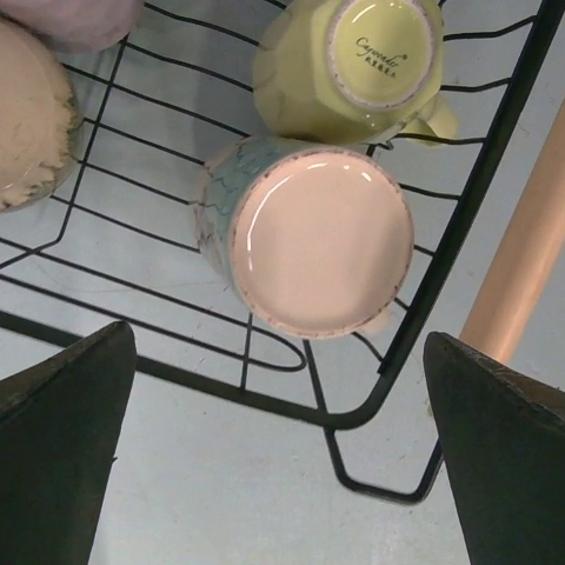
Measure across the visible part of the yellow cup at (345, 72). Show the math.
Physical size ≈ 8.5 cm
Endpoints: (252, 72), (441, 72)
Size in the image = 441 - 252 = 189 px
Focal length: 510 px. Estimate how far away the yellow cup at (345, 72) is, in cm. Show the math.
Depth = focal length · physical size / size in the image = 510 · 8.5 / 189 = 22.9 cm
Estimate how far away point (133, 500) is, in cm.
39.1
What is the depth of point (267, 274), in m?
0.190
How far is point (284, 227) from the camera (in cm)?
18.7
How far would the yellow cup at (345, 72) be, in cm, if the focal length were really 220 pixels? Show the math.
Depth = focal length · physical size / size in the image = 220 · 8.5 / 189 = 9.9 cm
